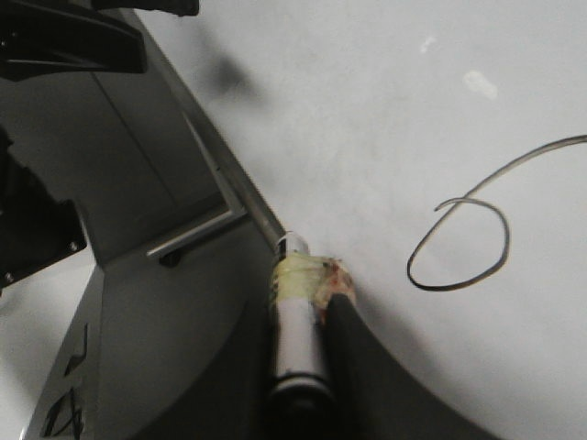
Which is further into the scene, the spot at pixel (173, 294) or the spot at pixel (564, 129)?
The spot at pixel (173, 294) is further.
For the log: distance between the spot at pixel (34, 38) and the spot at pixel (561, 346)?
About 25.7 centimeters, straight-line.
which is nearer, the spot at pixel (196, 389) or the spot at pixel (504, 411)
The spot at pixel (196, 389) is closer.
